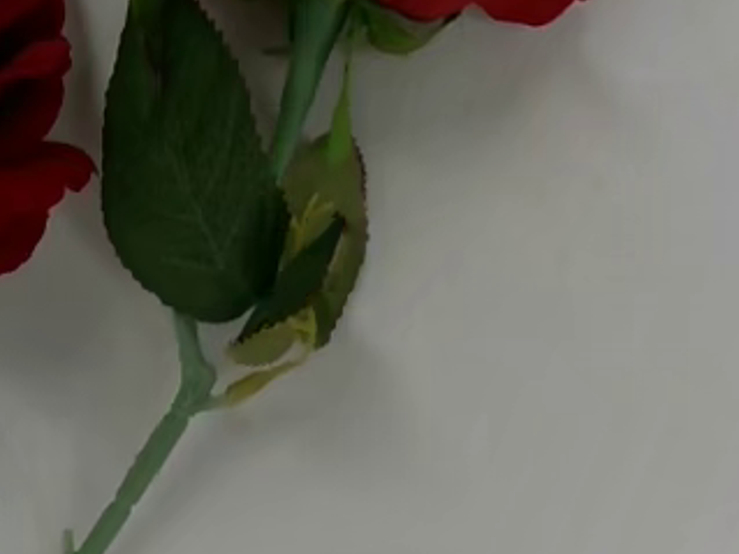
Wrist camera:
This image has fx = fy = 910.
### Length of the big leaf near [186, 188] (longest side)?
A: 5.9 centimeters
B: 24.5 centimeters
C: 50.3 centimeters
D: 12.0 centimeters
A

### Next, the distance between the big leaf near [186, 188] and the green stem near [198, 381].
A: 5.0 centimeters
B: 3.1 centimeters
A

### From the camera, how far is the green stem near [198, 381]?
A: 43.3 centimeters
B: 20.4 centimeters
B

